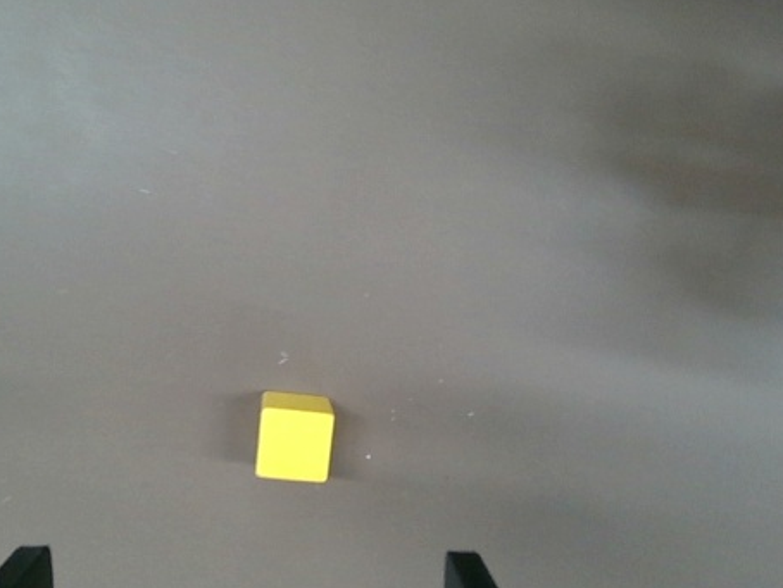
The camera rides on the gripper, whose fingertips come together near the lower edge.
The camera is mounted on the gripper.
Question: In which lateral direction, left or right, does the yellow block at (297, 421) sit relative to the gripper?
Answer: right

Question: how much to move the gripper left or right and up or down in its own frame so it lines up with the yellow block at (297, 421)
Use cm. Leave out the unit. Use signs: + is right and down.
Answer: (1, 4)

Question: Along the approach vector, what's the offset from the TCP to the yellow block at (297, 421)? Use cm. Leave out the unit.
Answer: 29

